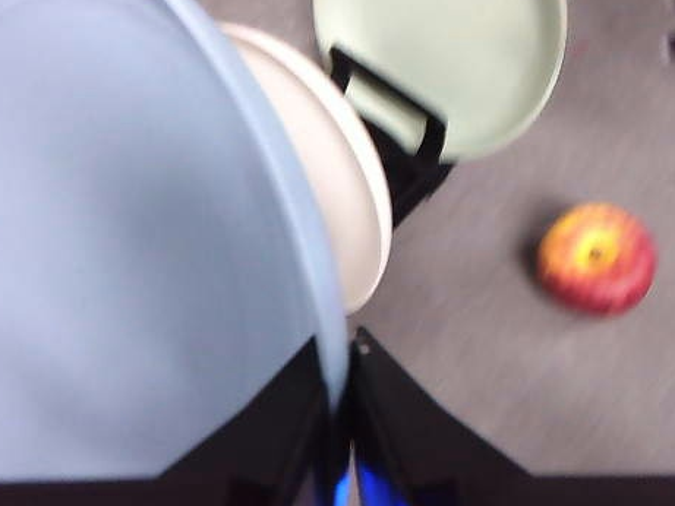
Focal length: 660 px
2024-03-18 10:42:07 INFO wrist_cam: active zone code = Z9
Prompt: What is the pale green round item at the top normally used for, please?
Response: Serving or holding food

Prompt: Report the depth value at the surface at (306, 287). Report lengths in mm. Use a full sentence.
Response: The surface at (306, 287) is at a depth of 115 mm.

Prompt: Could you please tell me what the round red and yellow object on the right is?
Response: An apple

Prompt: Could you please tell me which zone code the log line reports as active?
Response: The log line reports the active zone code as Z9.

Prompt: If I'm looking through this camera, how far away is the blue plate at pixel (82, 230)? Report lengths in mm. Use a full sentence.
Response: The camera sees the blue plate at pixel (82, 230) at a depth of 189 mm.

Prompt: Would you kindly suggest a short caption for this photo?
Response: Plates and an apple on a grey surface

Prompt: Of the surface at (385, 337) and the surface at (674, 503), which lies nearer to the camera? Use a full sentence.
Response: Measured from the camera, the closer of the surface at (385, 337) and the surface at (674, 503) is the surface at (674, 503).

